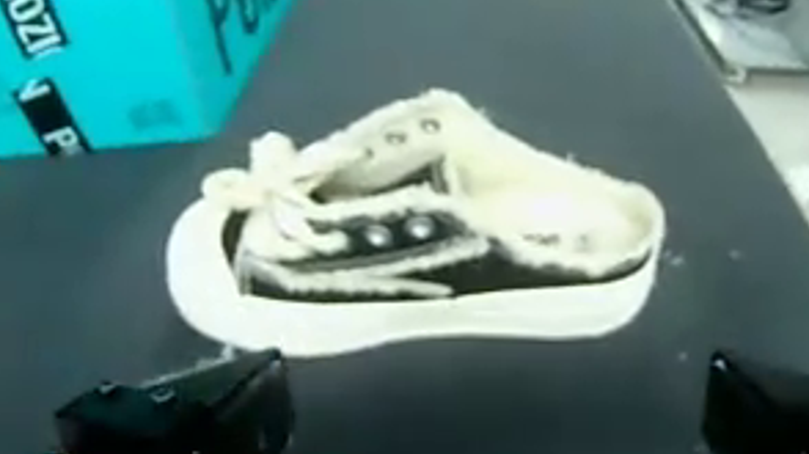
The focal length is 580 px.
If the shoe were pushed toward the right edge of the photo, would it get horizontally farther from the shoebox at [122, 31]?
yes
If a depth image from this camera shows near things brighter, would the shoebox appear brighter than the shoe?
no
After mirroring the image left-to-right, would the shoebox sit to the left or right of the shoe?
right
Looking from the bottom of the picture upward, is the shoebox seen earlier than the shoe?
no
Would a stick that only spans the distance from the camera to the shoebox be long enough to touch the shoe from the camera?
yes
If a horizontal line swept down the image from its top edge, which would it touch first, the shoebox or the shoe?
the shoebox
